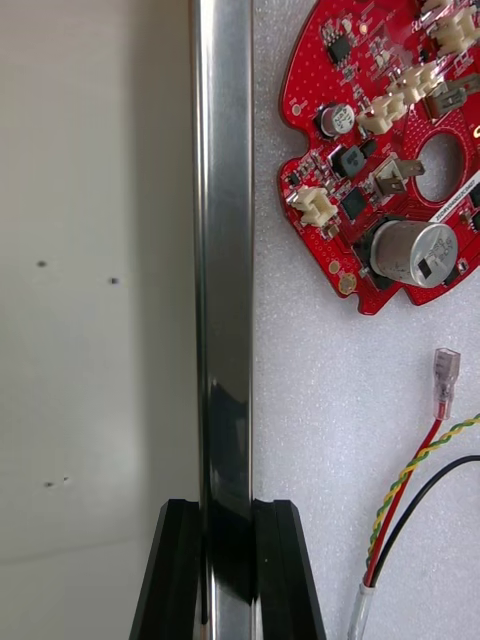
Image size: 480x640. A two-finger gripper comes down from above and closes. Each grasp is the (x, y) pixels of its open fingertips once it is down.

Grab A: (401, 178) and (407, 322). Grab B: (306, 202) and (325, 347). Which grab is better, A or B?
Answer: A

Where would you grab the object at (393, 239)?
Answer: [[399, 315], [416, 187]]

